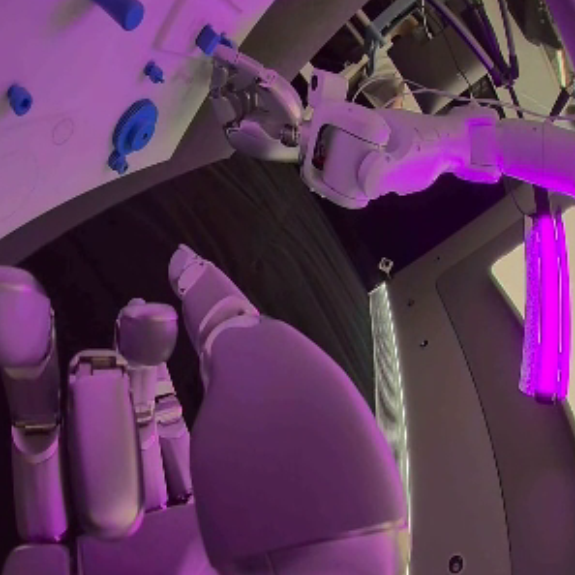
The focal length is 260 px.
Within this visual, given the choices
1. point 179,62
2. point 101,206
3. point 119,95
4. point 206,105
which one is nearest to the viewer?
point 119,95

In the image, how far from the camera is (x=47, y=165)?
6.18 inches

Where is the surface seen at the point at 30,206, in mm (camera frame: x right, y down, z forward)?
(-230, -77, 161)

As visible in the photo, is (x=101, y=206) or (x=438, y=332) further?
(x=438, y=332)

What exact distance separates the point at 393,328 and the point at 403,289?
1.518 feet

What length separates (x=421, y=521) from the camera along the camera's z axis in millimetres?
1052

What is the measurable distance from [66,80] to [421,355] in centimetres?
215.3

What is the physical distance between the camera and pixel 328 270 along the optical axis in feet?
6.811

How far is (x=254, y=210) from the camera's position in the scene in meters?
1.543

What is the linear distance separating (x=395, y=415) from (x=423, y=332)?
67.0 centimetres

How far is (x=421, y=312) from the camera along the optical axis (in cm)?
219.3

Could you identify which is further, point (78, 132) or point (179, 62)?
point (179, 62)

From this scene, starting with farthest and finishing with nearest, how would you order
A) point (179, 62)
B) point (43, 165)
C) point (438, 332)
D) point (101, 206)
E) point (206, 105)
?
point (438, 332) → point (206, 105) → point (101, 206) → point (179, 62) → point (43, 165)

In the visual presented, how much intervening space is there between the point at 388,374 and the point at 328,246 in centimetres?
97.0

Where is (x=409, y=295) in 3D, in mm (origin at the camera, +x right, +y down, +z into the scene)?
(1177, 22, 2453)

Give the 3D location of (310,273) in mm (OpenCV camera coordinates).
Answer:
(156, -74, 1777)

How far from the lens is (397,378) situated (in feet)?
6.008

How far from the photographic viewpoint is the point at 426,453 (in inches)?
51.40

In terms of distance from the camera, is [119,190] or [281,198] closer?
[119,190]

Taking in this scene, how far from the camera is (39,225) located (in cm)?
20.0

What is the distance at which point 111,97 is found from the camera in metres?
0.184

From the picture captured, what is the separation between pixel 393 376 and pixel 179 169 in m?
1.848

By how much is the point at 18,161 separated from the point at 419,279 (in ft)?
9.308
